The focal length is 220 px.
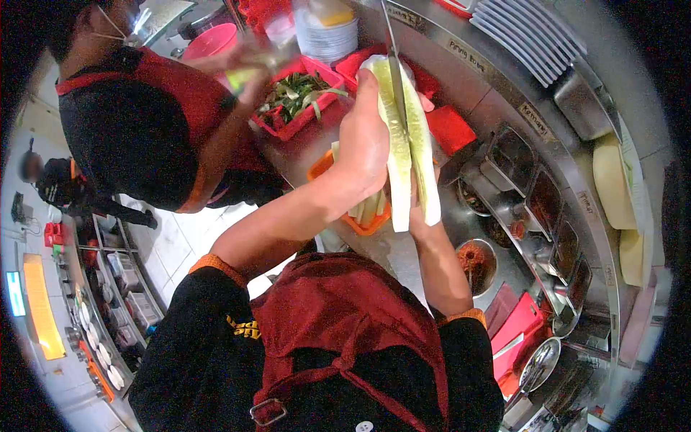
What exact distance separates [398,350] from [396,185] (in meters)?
0.178

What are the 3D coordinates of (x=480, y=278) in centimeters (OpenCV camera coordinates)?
(42.9, 18.9, 56.8)

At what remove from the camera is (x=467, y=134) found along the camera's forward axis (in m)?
0.621

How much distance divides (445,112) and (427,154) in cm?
57.0

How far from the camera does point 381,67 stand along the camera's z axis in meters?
0.189

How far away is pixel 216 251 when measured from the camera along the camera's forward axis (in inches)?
11.00

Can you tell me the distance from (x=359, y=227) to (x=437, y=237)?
0.269 metres

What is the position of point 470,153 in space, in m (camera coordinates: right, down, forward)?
(0.430, -0.212, 0.623)

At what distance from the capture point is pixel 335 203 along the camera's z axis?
0.759ft

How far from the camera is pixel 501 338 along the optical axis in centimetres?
55.0

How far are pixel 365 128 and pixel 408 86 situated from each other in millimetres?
76

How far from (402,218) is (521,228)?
0.503 metres

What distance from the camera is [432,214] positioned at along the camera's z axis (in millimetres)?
252

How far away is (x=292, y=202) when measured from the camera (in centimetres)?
24.6

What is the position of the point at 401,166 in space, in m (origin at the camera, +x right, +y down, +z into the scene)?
(0.066, -0.055, 0.232)

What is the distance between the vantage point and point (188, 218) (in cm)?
172.2

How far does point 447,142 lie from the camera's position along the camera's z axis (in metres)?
0.629
